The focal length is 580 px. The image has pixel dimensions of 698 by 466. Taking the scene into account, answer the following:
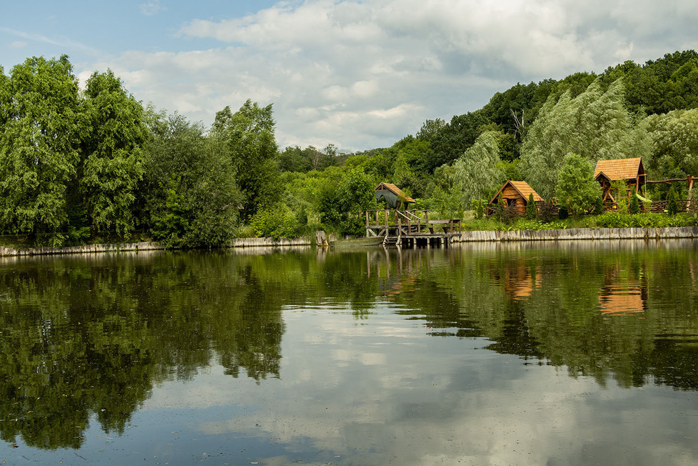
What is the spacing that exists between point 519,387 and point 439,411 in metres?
1.58

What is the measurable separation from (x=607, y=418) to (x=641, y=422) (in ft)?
1.31

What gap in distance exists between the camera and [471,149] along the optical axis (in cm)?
7251

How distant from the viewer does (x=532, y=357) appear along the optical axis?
34.7 ft

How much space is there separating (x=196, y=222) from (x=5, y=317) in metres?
39.0

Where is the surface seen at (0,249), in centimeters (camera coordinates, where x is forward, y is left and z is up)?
(4997, 3003, -139)

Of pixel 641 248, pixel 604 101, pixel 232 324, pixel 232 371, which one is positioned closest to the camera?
pixel 232 371

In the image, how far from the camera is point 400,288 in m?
21.2

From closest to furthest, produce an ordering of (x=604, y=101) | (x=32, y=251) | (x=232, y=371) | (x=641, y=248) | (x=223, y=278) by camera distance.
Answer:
1. (x=232, y=371)
2. (x=223, y=278)
3. (x=641, y=248)
4. (x=32, y=251)
5. (x=604, y=101)

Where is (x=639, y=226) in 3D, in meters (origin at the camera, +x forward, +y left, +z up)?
(49.64, -24.97, 0.52)

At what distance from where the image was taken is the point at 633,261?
2758cm

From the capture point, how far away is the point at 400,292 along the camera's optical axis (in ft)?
65.6

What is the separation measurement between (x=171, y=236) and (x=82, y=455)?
165ft

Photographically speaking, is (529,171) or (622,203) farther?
(529,171)

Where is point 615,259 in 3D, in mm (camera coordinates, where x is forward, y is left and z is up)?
(29693, -13684, -1340)

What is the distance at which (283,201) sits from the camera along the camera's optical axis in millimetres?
64646

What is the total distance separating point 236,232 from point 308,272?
29.8 meters

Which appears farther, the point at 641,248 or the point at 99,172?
the point at 99,172

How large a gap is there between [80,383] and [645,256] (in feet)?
95.6

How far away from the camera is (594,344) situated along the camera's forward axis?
11237mm

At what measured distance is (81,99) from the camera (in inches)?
2168

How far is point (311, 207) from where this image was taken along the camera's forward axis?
59.9 m
